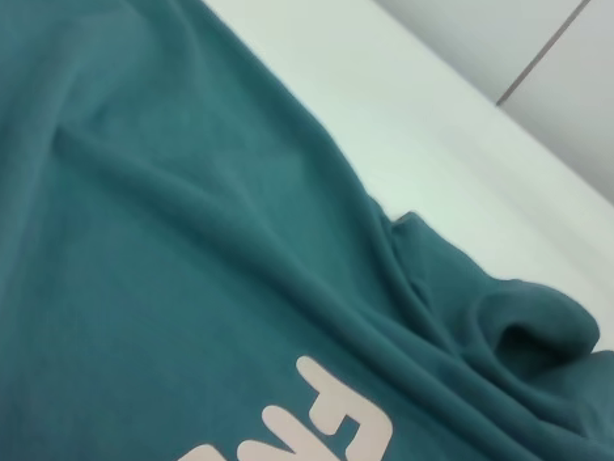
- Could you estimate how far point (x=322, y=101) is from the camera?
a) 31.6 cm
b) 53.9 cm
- b
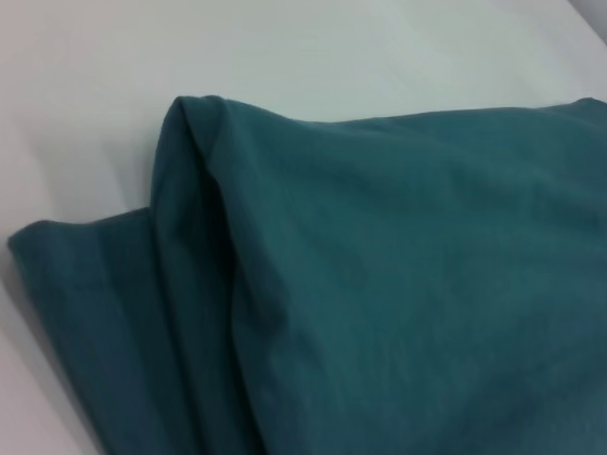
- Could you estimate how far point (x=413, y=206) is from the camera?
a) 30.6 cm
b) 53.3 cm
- a
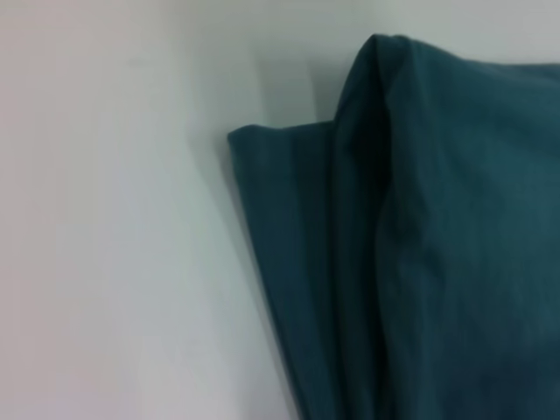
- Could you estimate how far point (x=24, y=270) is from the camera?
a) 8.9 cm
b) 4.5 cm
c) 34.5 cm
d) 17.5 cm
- d
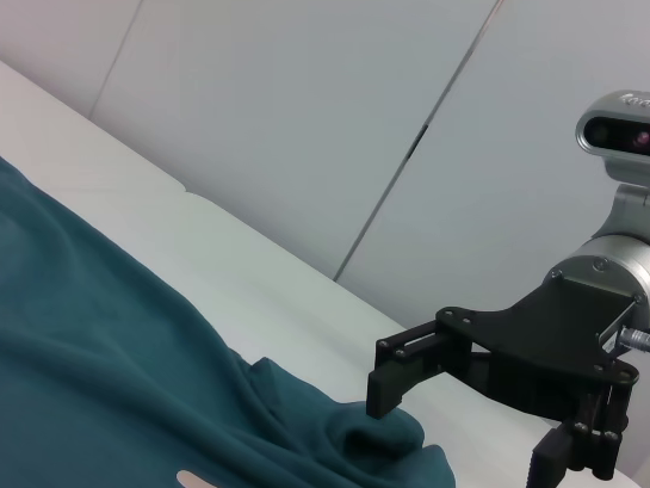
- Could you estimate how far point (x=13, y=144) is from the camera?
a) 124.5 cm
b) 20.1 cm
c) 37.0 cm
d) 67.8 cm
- d
